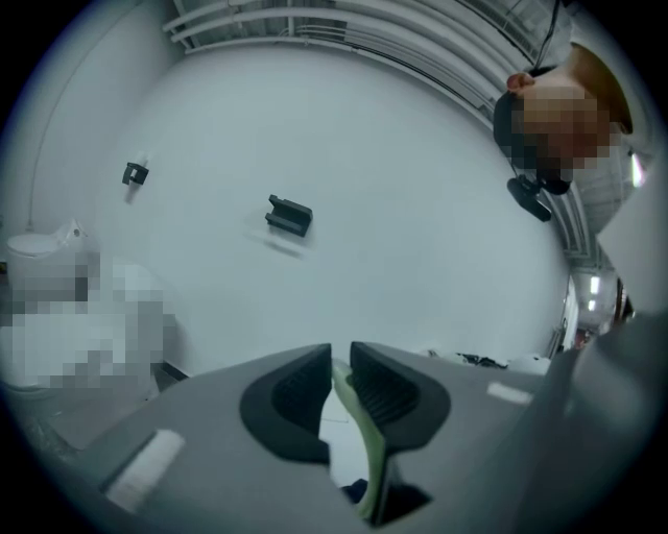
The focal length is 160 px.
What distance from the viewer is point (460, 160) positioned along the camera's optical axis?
0.79 meters

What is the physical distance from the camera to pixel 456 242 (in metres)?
0.76

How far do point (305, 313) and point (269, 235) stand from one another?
1.226ft

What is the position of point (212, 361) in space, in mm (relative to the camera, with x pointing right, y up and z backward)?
(-626, -477, -593)

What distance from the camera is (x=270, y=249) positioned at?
2.114ft

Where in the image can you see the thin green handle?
(353,405)

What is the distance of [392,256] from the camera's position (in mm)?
707

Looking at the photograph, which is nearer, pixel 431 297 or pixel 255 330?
pixel 255 330

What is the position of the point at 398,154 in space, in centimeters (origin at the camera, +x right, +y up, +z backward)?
(33.2, 61.3, -72.4)

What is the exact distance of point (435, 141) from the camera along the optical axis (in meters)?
0.76

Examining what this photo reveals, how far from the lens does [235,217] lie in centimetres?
62.4

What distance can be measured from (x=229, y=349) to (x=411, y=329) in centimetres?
89.5

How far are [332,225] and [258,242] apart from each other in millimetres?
333

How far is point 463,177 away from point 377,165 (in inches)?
24.95

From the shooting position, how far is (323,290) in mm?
667

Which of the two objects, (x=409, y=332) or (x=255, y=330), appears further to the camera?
(x=409, y=332)

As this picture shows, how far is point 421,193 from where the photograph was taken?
2.413 feet
